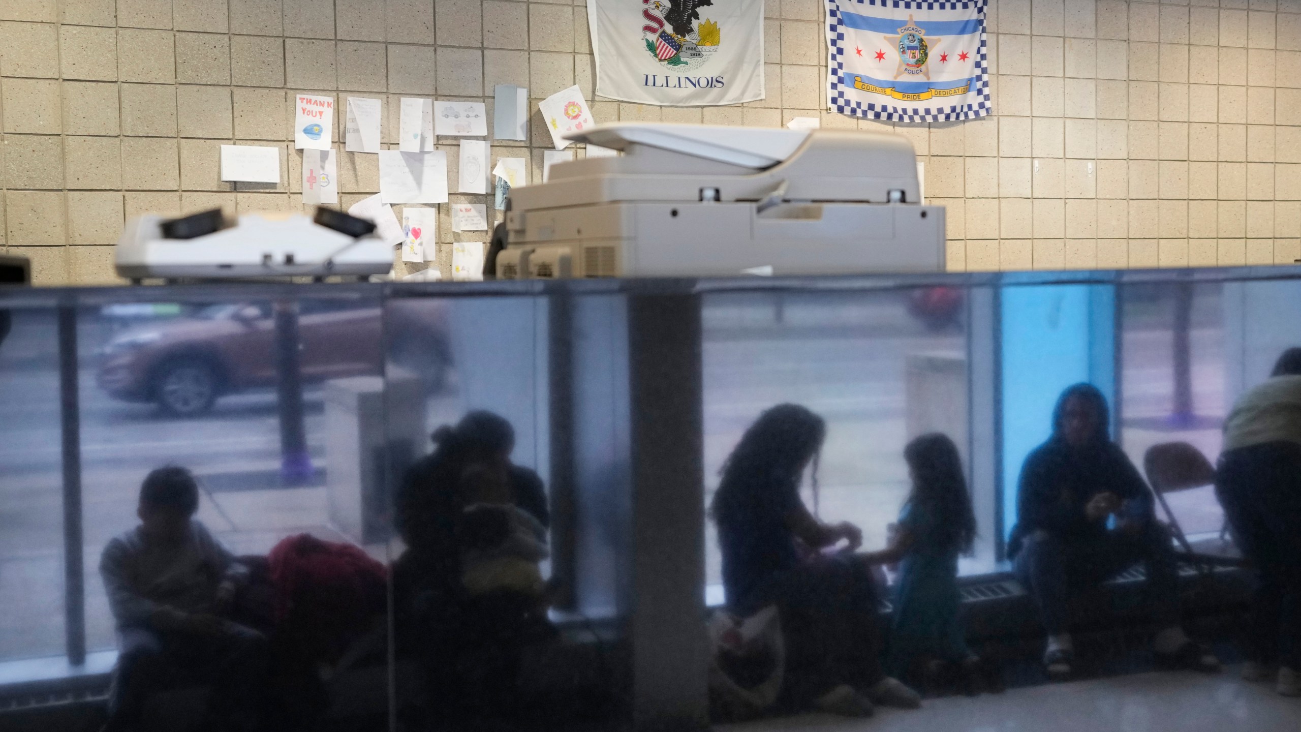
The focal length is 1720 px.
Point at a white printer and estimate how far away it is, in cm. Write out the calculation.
Pixel: (726, 205)
Edge pixels: (507, 212), (941, 209)
Size in the image = √((941 − 507)² + (212 − 209)²) = 434 px
Actual size ≈ 62.0 cm
Depth = focal length × actual size / size in the image = 1720 × 62.0 / 434 = 245.7 cm
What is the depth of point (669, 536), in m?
2.293
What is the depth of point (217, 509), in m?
2.136
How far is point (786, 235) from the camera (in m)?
2.451
